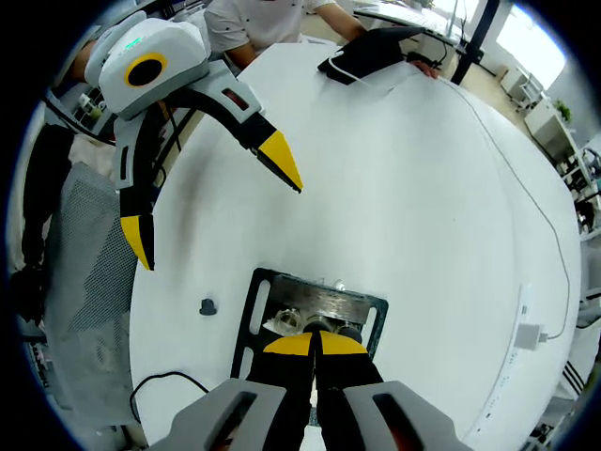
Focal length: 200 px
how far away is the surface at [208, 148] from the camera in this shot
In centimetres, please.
Roughly 23.5 cm
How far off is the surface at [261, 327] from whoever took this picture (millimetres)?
Roughly 178 mm
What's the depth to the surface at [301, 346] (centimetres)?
Roughly 8.4 cm
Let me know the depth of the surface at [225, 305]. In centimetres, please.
Roughly 18.8 cm
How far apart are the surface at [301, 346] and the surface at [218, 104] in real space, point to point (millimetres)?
Roughly 163 mm
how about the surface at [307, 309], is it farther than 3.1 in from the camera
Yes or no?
Yes
